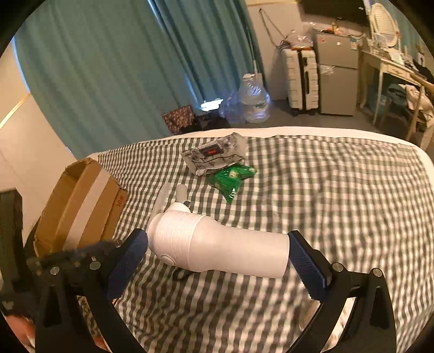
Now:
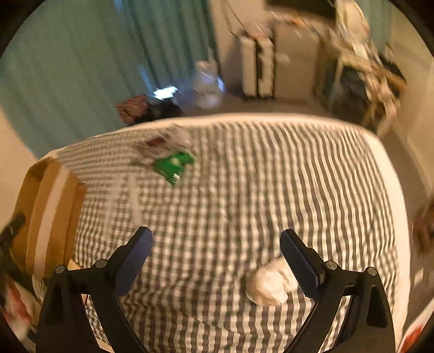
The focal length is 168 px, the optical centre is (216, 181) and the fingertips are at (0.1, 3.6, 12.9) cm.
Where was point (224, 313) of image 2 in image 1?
[270, 344]
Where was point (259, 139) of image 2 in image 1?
[322, 153]
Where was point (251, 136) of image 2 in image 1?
[314, 151]
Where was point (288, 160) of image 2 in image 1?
[352, 178]
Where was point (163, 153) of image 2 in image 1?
[219, 164]
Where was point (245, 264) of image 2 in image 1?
[303, 293]
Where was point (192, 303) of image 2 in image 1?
[237, 332]
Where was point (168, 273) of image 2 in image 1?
[213, 297]
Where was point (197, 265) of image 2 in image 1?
[248, 292]
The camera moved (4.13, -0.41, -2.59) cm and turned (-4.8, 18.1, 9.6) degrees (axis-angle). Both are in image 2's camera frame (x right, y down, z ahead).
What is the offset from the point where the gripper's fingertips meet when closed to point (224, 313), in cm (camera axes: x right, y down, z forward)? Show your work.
In image 1: (270, 344)
Lens distortion: too large to triangulate
Depth ≈ 18.4 cm
Right of the camera ≈ 1.1 cm
Down from the camera ≈ 18.7 cm
Offset = (right, down, depth) − fingertips = (1.1, 18.7, 18.4) − (0.1, 3.6, 12.9) = (1.0, 15.1, 5.5) cm
Would closing now pinch that exact spot? no
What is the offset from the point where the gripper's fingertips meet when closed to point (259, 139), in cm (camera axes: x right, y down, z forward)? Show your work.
In image 1: (322, 153)
Lens distortion: too large to triangulate
Depth ≈ 33.8 cm
Right of the camera ≈ 9.0 cm
Down from the camera ≈ -9.0 cm
Offset = (right, down, depth) − fingertips = (9.0, -9.0, 33.8) − (0.1, 3.6, 12.9) = (8.9, -12.6, 20.9) cm
Would closing now pinch that exact spot? no
